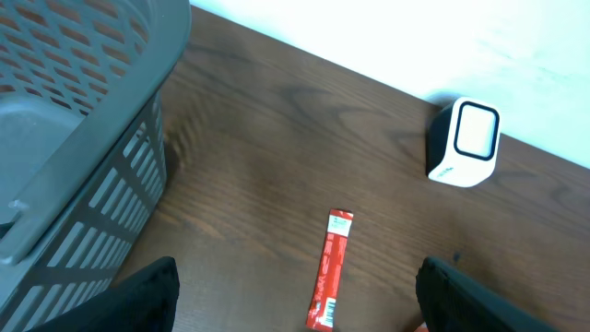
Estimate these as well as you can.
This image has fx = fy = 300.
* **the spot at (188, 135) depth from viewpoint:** 0.427 metres
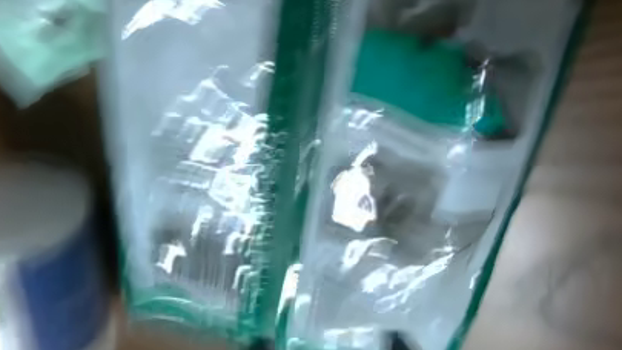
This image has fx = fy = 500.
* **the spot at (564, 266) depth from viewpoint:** 0.157 metres
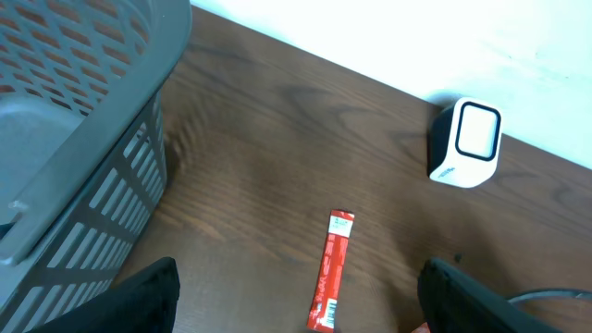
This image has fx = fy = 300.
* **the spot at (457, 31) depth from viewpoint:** 0.434 metres
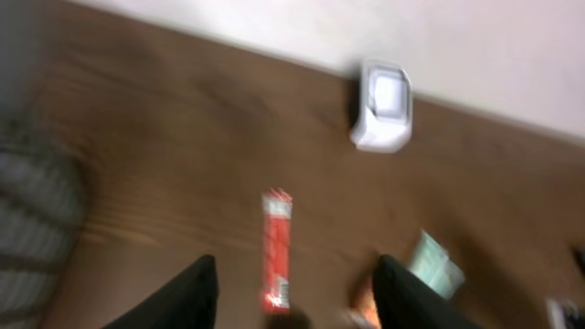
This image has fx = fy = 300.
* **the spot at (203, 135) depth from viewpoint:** 0.443 metres
